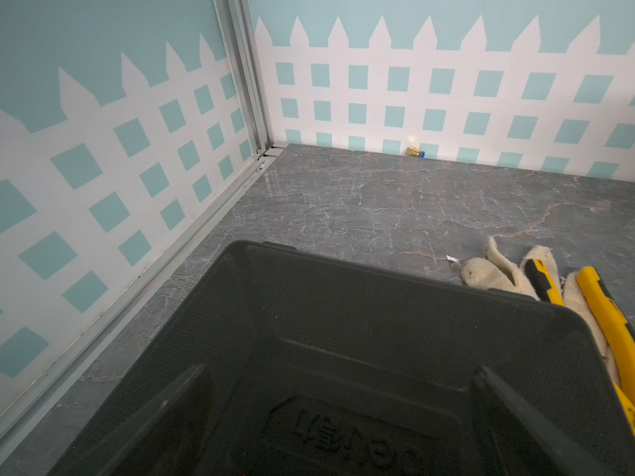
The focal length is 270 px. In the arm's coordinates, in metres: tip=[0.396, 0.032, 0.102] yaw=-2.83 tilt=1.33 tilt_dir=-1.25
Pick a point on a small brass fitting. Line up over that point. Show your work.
Small brass fitting: pixel (411, 150)
Spot straight below the gripper: (340, 411)
Gap right in the picture ≈ 0.117 m
Gap up in the picture ≈ 0.366 m
Picture right, in the arm's axes = (cos(yaw), sin(yaw)) = (cos(-2.83), sin(-2.83)) = (-0.952, -0.307)
Picture up, in the arm's axes = (-sin(yaw), cos(yaw)) = (0.307, -0.952)
Move = gap right × picture right + gap up × picture up = 0.117 × (-0.952, -0.307) + 0.366 × (0.307, -0.952) = (0.001, -0.384) m
Target = tip + move = (0.396, 0.032) + (0.001, -0.384) = (0.397, -0.352) m
Distance to move = √(0.001² + (-0.384)²) = 0.384 m
Already lined up (within 0.02 m)? 0.384 ≥ 0.02, so no
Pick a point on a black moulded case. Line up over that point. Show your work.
Black moulded case: pixel (365, 329)
Spot straight below the gripper: (340, 411)
Gap right in the picture ≈ 0.014 m
Gap up in the picture ≈ 0.036 m
Picture right, in the arm's axes = (cos(yaw), sin(yaw)) = (cos(-2.83), sin(-2.83)) = (-0.952, -0.307)
Picture up, in the arm's axes = (-sin(yaw), cos(yaw)) = (0.307, -0.952)
Move = gap right × picture right + gap up × picture up = 0.014 × (-0.952, -0.307) + 0.036 × (0.307, -0.952) = (-0.002, -0.039) m
Target = tip + move = (0.396, 0.032) + (-0.002, -0.039) = (0.394, -0.007) m
Distance to move = √((-0.002)² + (-0.039)²) = 0.039 m
Already lined up (within 0.02 m)? 0.039 ≥ 0.02, so no
